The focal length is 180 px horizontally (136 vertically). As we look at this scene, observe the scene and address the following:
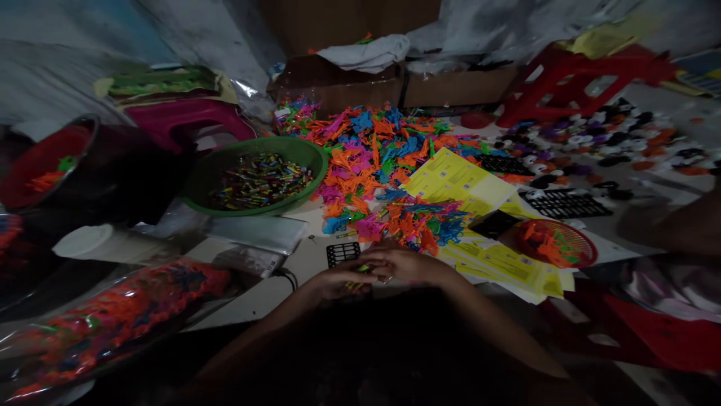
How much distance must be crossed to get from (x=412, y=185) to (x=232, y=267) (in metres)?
0.534

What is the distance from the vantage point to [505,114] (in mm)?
779

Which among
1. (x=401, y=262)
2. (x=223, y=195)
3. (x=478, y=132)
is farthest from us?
(x=478, y=132)

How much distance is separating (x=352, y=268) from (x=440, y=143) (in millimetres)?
529

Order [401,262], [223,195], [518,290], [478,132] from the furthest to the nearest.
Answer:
[478,132], [223,195], [518,290], [401,262]

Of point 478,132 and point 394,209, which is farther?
point 478,132

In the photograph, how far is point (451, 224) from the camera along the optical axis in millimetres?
454

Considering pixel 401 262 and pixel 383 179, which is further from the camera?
pixel 383 179

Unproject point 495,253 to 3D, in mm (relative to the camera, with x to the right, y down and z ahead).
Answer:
(340, 157, 424)

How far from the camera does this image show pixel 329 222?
48.2 centimetres

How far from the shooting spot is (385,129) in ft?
1.706

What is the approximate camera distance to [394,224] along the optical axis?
1.476 feet

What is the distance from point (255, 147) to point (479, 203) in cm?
76.9

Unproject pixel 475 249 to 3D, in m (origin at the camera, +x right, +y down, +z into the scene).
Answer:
(0.298, 0.146, 0.430)

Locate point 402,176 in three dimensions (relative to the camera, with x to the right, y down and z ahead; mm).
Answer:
(151, -109, 543)

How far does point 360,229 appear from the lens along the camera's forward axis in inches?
17.72

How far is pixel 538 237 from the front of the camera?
16.34 inches

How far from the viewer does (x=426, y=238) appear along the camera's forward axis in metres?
0.404

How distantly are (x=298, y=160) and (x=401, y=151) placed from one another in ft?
1.090

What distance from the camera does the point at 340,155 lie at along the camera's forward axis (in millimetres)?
512

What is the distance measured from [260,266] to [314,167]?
387 mm

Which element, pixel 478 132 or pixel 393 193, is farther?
pixel 478 132

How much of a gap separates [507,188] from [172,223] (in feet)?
3.075
